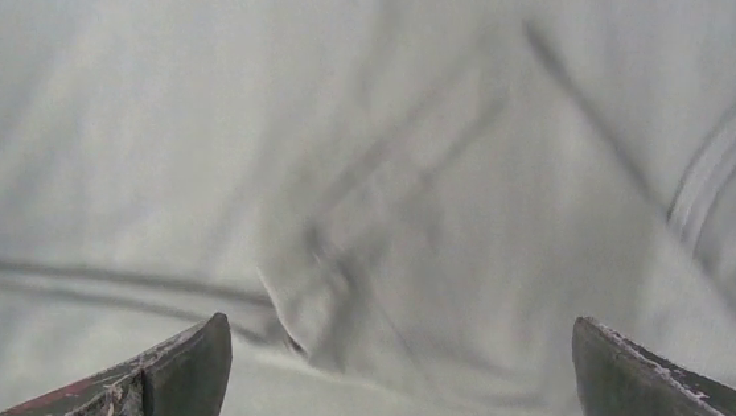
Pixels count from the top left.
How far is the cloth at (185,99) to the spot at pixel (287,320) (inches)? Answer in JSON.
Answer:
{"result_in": 4.4}
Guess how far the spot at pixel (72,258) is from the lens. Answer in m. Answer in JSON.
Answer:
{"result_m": 0.308}
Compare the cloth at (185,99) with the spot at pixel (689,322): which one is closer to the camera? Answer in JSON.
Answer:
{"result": "spot at pixel (689,322)"}
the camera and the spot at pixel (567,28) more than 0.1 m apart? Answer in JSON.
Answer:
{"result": true}
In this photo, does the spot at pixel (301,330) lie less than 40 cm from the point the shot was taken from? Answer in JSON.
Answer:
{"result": true}
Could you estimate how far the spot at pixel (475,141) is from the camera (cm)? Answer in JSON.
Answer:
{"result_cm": 22.3}
